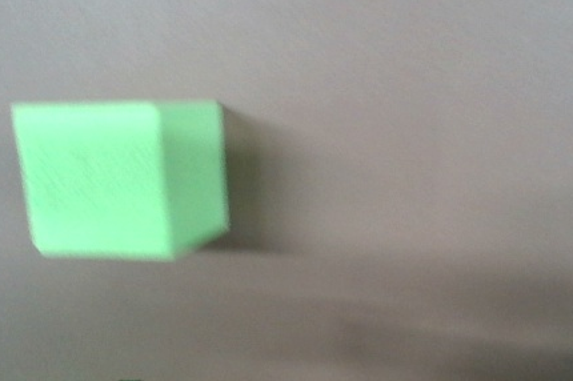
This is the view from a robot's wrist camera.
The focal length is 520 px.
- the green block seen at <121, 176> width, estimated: 8.2 centimetres
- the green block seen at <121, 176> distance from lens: 19.4 centimetres
